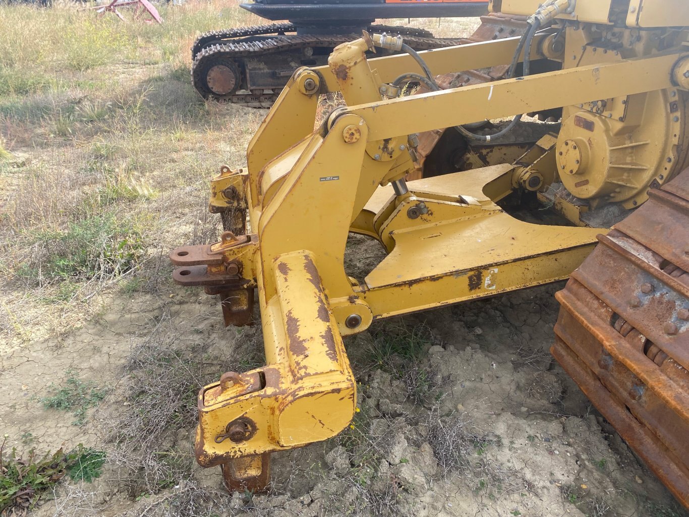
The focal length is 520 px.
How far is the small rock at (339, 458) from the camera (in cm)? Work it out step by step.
Edge pixels: (329, 451), (346, 472)
True size ≈ 11.8 cm
Size in the image = √((346 - 329)² + (472 - 451)²) = 27 px
Distance from the camera = focal length × true size / size in the image = 520 × 11.8 / 27 = 227.3 cm
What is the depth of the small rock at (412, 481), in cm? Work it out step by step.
Edge pixels: (398, 464), (425, 492)
True size ≈ 16.6 cm
Size in the image = √((425 - 398)² + (492 - 464)²) = 39 px
Distance from the camera = focal length × true size / size in the image = 520 × 16.6 / 39 = 221.3 cm
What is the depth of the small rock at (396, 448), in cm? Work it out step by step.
Edge pixels: (398, 433), (398, 464)
True size ≈ 13.7 cm
Size in the image = 464 - 433 = 31 px
Distance from the camera = focal length × true size / size in the image = 520 × 13.7 / 31 = 229.8 cm
